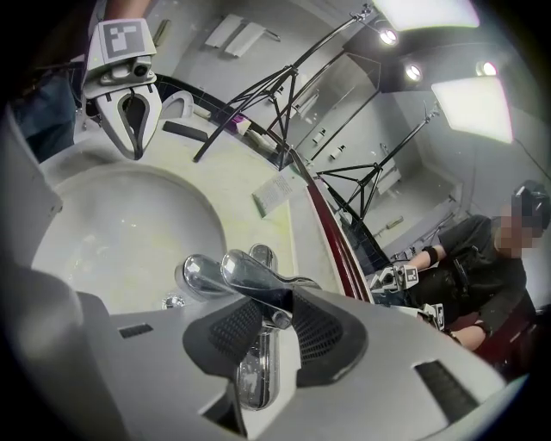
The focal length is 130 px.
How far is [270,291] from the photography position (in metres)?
0.10

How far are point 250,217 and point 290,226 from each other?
0.14m

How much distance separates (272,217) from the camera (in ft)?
1.22

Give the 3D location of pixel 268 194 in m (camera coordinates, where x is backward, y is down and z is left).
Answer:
(-0.344, -0.079, 0.025)

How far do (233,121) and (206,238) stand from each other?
1.05 m

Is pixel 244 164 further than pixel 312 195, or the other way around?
pixel 244 164

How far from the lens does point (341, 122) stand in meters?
0.98

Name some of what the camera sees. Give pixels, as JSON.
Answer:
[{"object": "chrome faucet lever", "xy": [259, 276]}]

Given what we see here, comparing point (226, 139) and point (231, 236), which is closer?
point (231, 236)

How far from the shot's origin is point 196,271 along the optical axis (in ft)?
0.27

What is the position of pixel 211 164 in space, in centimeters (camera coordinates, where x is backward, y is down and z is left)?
(-34.0, -17.4, 19.5)

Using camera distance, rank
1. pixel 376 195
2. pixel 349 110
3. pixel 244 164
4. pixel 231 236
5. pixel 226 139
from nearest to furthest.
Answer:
pixel 231 236, pixel 244 164, pixel 226 139, pixel 349 110, pixel 376 195

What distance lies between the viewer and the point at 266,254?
0.26 metres

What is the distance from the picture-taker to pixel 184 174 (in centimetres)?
25.2

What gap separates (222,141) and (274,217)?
44.0 cm

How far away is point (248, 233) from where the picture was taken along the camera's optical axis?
27.2 cm

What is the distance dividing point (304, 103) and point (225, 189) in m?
1.32

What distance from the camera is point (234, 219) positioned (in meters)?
0.27
